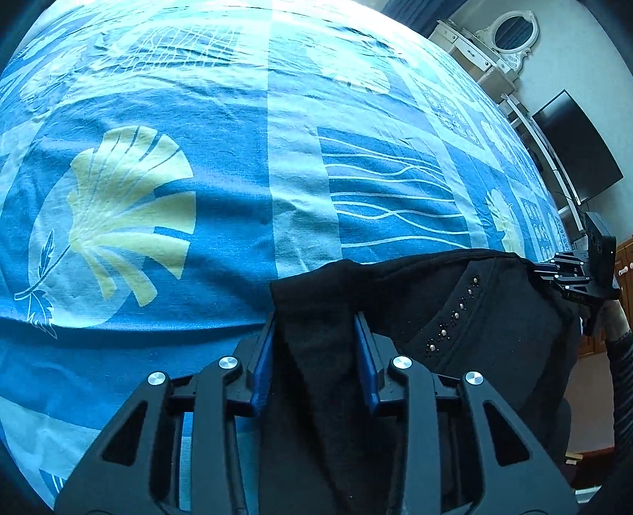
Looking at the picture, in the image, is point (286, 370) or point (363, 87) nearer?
point (286, 370)

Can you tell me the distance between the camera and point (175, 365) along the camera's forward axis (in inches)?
3.57

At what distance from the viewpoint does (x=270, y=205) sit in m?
0.136

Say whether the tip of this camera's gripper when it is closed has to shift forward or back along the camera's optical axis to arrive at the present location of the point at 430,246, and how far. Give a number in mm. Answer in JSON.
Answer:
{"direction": "forward", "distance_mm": 44}

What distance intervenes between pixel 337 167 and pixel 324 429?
16.4 cm

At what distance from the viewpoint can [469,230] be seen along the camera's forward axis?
207mm

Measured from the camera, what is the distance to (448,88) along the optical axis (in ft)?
1.428

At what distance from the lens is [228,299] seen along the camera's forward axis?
4.38 inches

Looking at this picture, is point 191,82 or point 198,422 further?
point 191,82

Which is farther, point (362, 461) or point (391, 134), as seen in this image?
point (391, 134)

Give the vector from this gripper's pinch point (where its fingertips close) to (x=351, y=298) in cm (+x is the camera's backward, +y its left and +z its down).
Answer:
(0.8, -1.8, -1.3)

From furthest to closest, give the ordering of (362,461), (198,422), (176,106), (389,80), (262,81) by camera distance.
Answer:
(389,80) → (262,81) → (176,106) → (362,461) → (198,422)

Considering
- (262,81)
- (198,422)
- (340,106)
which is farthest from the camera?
(340,106)

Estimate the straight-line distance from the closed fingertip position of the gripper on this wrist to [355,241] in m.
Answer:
0.054

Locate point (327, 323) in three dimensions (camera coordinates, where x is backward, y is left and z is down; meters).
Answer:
(-0.113, -0.005, 0.032)

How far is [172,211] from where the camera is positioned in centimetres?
11.4

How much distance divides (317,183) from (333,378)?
117 mm

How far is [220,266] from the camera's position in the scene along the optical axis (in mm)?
114

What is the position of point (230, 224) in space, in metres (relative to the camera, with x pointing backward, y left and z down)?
(-0.125, 0.046, -0.017)

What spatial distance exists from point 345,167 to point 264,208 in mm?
73

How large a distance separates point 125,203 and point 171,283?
5.7cm

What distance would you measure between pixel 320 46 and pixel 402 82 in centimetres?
14.4

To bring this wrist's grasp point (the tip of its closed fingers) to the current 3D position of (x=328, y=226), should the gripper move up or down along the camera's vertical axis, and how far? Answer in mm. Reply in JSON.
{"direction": "up", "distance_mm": 53}

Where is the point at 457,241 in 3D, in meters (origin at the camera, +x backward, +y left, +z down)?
(-0.193, -0.127, -0.013)

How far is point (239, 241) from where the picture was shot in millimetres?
123

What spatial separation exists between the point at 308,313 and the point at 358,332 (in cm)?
2.5

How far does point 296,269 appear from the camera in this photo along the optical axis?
129mm
